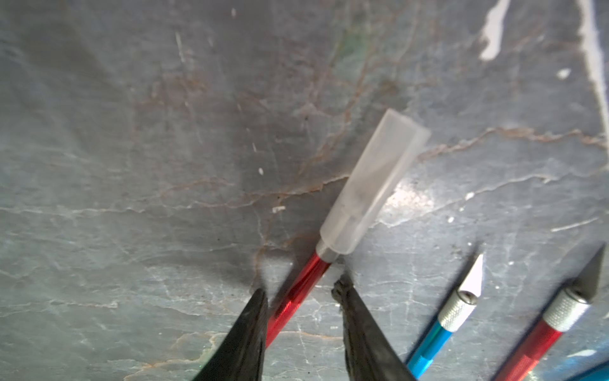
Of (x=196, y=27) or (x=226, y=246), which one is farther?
(x=226, y=246)

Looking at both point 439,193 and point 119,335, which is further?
point 119,335

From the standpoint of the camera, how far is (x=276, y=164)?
0.215ft

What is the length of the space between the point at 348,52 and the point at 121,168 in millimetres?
75

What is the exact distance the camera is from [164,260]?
0.291ft

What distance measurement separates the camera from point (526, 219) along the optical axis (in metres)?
0.07

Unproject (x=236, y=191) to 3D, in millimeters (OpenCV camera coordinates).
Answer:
(-23, 3, 71)

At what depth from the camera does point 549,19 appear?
47 mm

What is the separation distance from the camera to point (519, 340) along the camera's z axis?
111mm

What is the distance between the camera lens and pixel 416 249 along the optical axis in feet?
0.27

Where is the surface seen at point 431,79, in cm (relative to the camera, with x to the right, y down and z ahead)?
(3.2, -2.4, 5.3)

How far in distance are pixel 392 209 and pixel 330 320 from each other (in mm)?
68

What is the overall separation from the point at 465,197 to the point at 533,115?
0.03 m

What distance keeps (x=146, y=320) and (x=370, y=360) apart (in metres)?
0.12

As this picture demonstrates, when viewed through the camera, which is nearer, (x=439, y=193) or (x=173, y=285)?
(x=439, y=193)

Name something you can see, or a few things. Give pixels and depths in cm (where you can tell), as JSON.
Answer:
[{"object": "blue knife", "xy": [457, 310], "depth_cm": 9.0}, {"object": "dark stone table", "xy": [147, 115], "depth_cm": 6.0}, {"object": "carving knife", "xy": [304, 278], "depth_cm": 8.4}, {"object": "red knife", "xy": [560, 313]}]

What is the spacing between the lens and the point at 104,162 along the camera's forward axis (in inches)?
2.65

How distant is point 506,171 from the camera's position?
0.211 ft
